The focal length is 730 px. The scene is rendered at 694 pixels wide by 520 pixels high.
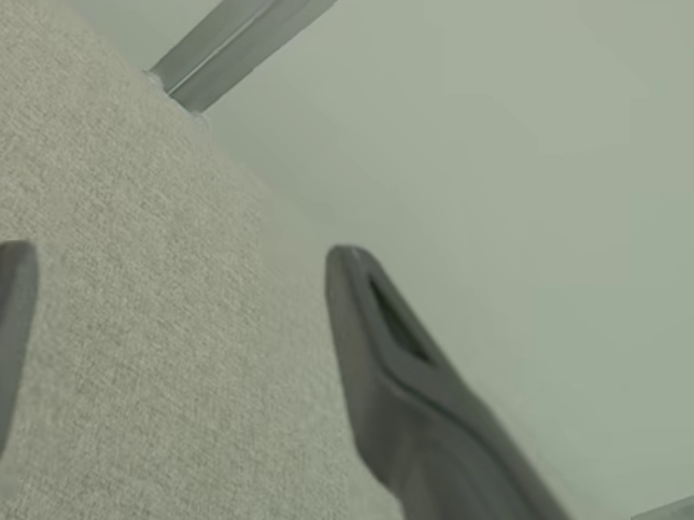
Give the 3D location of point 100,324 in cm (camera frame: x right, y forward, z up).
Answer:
(-8.5, 24.4, -2.3)

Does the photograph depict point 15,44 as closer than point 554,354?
Yes

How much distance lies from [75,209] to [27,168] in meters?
0.025

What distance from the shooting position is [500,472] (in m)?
0.078

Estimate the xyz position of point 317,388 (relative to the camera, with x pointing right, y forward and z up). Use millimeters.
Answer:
(-14, 348, -60)

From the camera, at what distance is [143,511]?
0.717 ft

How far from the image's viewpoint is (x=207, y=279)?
0.318 meters

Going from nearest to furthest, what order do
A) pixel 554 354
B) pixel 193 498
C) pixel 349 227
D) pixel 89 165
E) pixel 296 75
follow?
1. pixel 193 498
2. pixel 89 165
3. pixel 296 75
4. pixel 349 227
5. pixel 554 354

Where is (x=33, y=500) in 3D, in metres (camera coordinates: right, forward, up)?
(-0.085, 0.187, -0.067)

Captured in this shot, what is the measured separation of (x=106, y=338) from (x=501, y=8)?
580mm

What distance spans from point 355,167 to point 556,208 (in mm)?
224

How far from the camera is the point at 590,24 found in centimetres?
73.1

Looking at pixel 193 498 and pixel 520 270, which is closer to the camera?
pixel 193 498

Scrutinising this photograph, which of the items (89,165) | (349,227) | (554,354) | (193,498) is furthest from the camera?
(554,354)

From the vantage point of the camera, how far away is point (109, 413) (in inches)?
8.92

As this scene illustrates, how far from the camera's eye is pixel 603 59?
29.76 inches

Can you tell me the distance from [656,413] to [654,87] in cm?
51.0

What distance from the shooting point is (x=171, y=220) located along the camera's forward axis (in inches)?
12.60

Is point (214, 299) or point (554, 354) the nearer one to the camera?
point (214, 299)

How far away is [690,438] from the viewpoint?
3.759 ft

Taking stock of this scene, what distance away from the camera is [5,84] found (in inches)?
10.59

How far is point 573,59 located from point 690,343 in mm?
447

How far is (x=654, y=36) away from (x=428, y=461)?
75.5 centimetres
